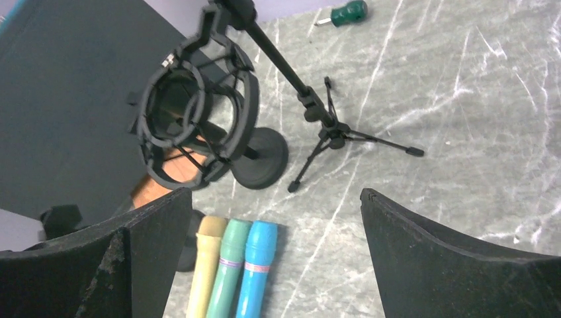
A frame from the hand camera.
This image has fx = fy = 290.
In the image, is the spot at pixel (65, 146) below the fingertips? no
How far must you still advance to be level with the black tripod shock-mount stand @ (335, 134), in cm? 19
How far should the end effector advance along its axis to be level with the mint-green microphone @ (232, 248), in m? 0.09
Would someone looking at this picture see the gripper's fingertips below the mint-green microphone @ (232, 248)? no
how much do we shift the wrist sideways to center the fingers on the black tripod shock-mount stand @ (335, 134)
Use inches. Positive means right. +3
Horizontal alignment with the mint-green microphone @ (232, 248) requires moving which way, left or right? left
